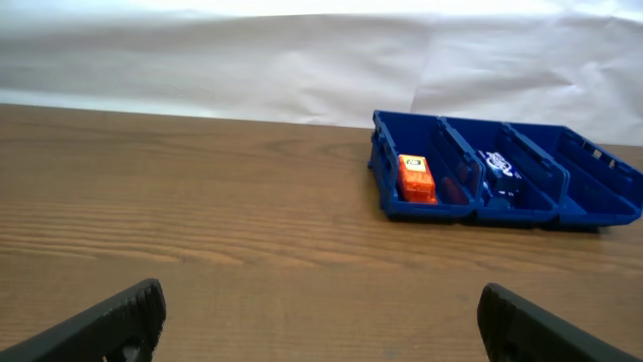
how much further forward from the gripper tips to the orange box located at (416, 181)
Round it. Write numbers in words.
Answer: twenty-nine centimetres
quick check: the orange box left or right of the tool tip
Answer: right
